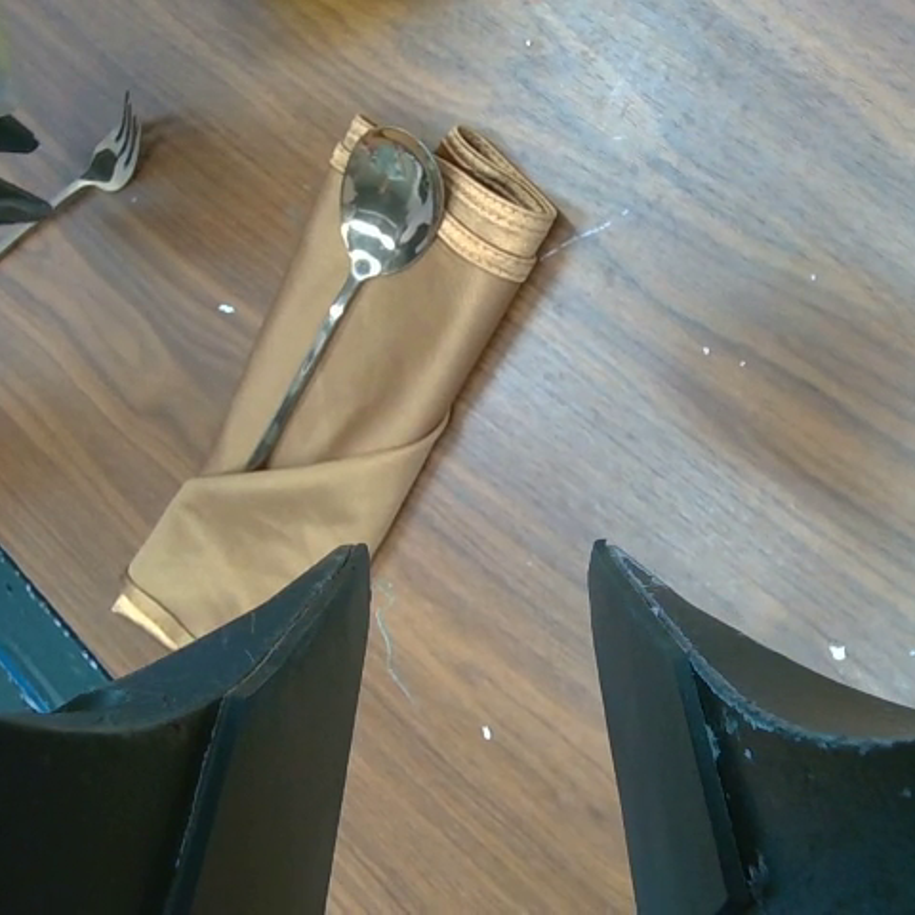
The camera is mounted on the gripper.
How far should the hand move laterally to line up with the spoon?

Left by 3.0 cm

In order to align with the rust-brown napkin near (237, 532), should the arm translate left or right?

Left

How far should I advance the hand so its fingertips are level with the rust-brown napkin?

Approx. 11.1 cm

How far ahead of the fingertips is the spoon, measured along the gripper's pointing direction?

Approx. 14.7 cm

